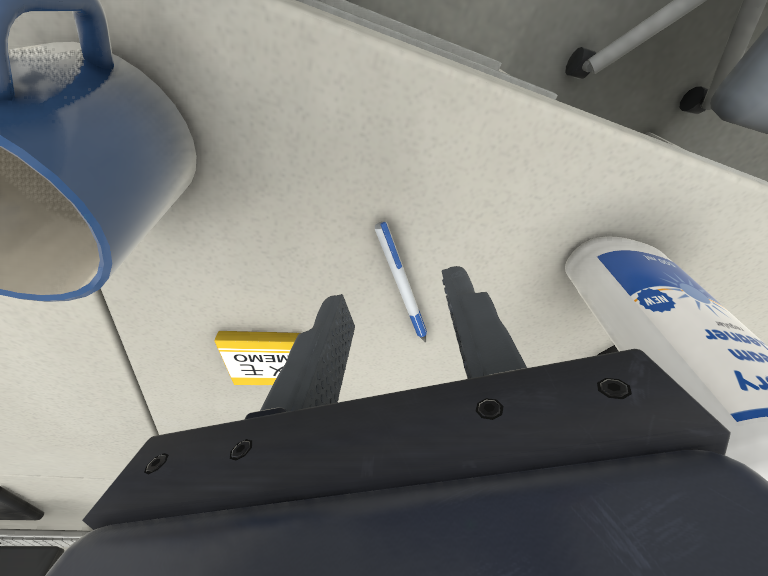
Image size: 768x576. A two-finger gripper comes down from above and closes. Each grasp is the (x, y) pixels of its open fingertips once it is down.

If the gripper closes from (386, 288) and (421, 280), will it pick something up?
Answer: Yes

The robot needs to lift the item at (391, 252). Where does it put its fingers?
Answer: [[387, 293], [424, 283]]

